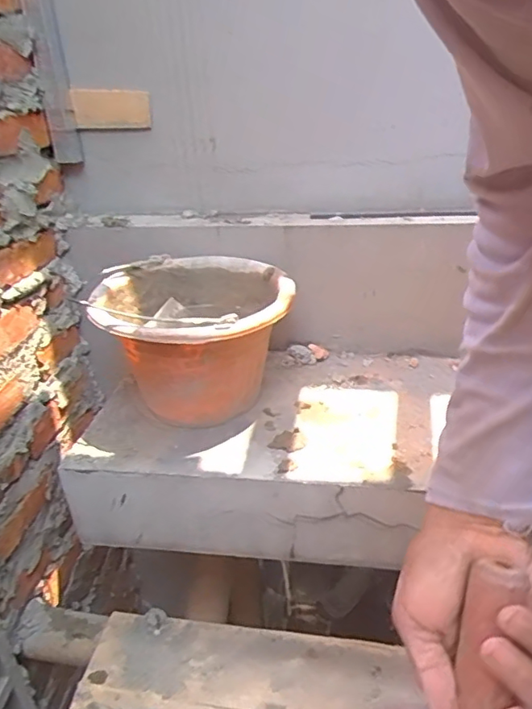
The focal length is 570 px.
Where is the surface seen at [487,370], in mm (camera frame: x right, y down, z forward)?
(134, 10, 343)

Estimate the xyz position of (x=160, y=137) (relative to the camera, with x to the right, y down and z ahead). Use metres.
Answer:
(-0.150, -0.309, 0.806)

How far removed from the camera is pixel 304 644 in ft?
2.42

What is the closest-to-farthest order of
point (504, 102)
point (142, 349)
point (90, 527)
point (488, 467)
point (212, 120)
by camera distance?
point (504, 102) → point (488, 467) → point (142, 349) → point (90, 527) → point (212, 120)

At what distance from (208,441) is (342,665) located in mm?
333

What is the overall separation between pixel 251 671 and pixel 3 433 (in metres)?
0.42

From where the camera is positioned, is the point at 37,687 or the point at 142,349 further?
the point at 37,687

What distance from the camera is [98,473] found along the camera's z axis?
0.65m

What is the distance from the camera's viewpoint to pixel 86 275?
28.01 inches

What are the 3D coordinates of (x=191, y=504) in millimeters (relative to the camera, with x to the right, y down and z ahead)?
(-86, 174, 656)

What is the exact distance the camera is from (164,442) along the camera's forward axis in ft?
2.22

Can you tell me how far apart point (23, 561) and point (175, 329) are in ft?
1.30

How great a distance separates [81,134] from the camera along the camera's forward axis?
814mm

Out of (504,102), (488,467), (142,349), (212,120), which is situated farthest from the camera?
(212,120)

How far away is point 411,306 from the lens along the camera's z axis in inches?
31.58

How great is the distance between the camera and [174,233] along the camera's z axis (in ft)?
2.63

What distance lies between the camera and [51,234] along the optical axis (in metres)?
0.78

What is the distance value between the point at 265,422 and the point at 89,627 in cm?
36.3

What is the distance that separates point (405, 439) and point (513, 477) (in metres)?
0.34

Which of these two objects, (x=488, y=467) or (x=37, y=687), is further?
(x=37, y=687)

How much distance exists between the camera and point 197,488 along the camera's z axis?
641 mm

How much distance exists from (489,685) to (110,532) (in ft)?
1.65

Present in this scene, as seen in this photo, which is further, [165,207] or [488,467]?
[165,207]
